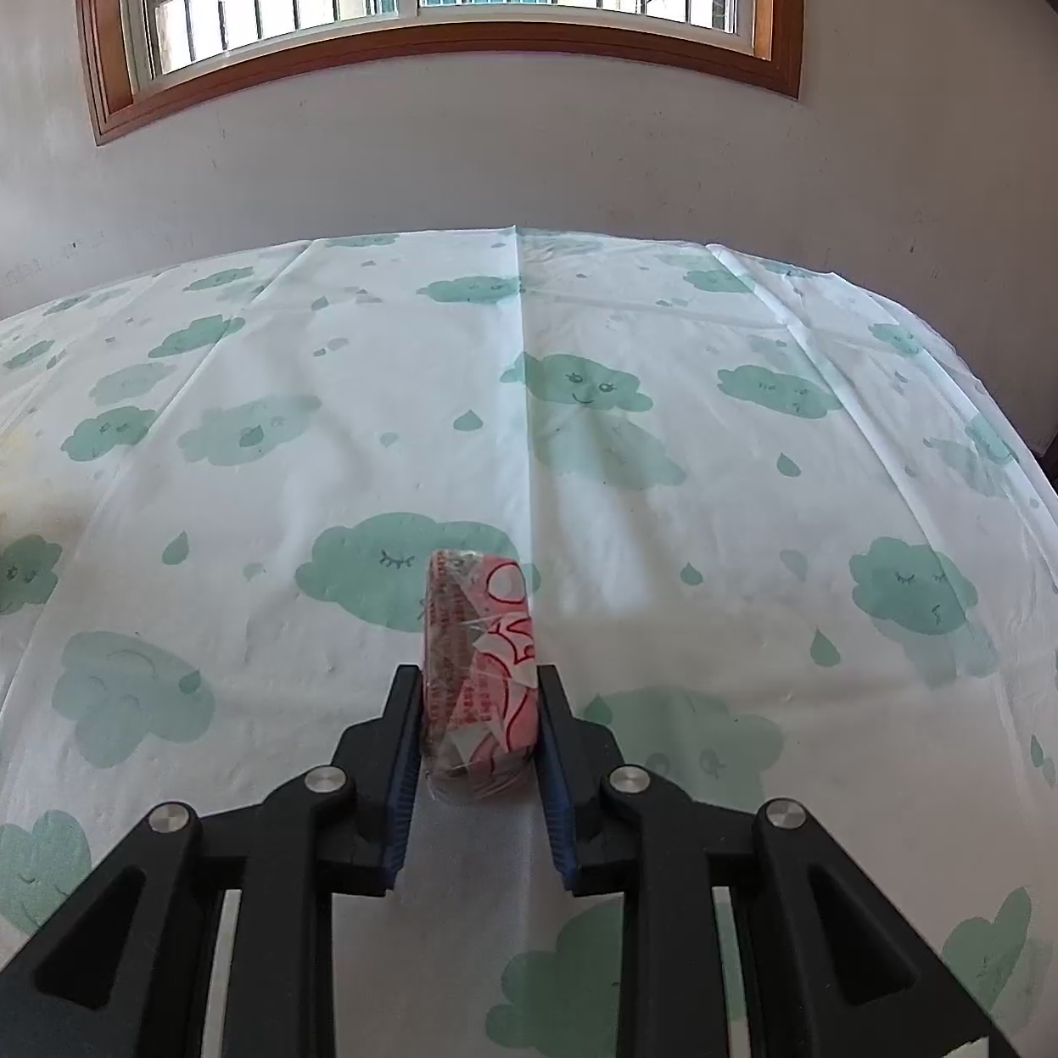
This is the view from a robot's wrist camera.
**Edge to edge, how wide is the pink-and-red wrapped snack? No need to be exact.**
0.02 m

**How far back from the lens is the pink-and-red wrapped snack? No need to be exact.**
0.11 m

